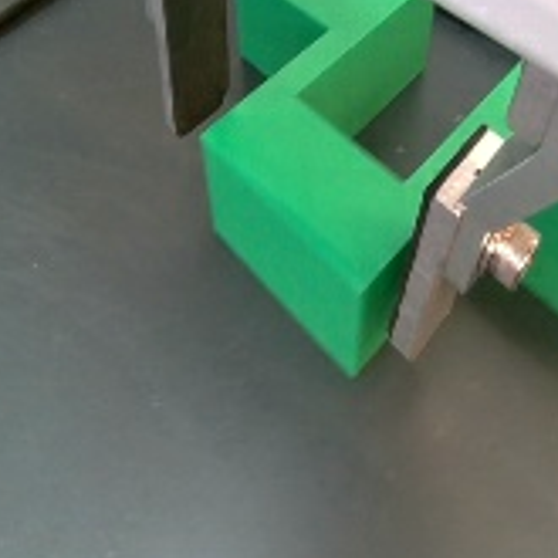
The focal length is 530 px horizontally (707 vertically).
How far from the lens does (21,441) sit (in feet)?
0.47

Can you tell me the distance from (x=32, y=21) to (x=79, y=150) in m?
0.08

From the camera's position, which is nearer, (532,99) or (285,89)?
(532,99)

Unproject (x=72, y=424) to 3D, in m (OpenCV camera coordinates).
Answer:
(-0.057, 0.030, 0.144)

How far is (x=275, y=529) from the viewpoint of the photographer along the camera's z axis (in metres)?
0.13

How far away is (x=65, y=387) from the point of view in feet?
0.49

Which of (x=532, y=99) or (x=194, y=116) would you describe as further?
(x=194, y=116)

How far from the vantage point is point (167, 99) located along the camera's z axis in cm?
16.3

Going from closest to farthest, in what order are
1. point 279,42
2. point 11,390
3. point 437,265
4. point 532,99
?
point 532,99, point 437,265, point 11,390, point 279,42

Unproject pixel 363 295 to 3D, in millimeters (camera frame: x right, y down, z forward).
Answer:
(20, 3, 126)

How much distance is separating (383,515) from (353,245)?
0.165ft

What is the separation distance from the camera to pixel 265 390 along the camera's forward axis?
14.7 cm

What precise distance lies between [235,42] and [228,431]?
13.7cm

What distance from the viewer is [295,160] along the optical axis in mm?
146

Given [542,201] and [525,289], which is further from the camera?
[525,289]

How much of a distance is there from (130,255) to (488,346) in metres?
0.11

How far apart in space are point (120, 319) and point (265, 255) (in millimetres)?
47

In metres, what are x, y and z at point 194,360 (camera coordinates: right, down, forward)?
(-0.025, 0.018, 0.153)

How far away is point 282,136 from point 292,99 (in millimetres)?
13

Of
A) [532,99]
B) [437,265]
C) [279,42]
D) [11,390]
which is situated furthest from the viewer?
[279,42]

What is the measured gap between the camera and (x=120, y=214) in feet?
0.60

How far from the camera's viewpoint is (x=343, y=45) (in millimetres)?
171

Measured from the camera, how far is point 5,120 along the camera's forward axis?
0.689 ft
